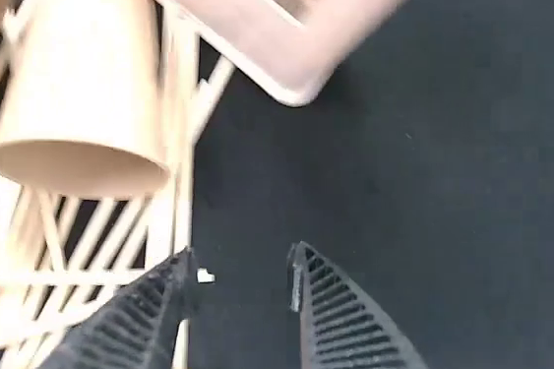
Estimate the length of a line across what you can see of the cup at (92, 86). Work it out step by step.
Physical span ≈ 6.1 cm
Edge pixels: (8, 86), (158, 86)
Apparent span = 158 − 8 = 150 px
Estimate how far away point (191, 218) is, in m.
0.243
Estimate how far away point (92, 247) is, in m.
0.229
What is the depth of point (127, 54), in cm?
18.5
